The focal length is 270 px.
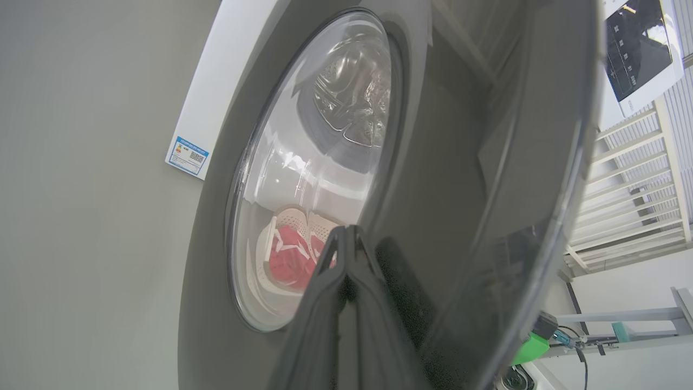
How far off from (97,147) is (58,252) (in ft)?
0.837

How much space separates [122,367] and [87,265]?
0.204m

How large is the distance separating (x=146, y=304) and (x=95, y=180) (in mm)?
299

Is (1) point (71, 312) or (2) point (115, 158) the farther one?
(2) point (115, 158)

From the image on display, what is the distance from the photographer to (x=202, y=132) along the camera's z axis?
526mm

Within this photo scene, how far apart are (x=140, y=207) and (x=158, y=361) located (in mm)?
333

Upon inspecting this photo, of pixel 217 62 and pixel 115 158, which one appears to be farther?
pixel 115 158

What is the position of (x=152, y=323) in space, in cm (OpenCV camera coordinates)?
(-39.4, 27.6, 51.8)

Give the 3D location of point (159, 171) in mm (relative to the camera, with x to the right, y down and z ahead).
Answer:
(-482, -41, 669)

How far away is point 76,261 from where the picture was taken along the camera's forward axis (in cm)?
48.2

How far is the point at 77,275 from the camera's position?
47.2cm

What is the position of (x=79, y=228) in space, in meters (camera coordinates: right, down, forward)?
(-0.538, 0.084, 0.507)

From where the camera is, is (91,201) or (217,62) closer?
(217,62)

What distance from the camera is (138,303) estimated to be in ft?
1.701

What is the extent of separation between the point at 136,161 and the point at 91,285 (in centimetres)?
30.3

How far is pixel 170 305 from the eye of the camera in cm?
55.4

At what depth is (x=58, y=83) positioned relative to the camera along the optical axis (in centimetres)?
59.0

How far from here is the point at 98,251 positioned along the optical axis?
20.17 inches

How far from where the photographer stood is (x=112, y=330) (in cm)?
47.0

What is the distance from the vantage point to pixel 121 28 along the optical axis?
75.3 centimetres

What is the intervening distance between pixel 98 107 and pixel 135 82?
0.134 m
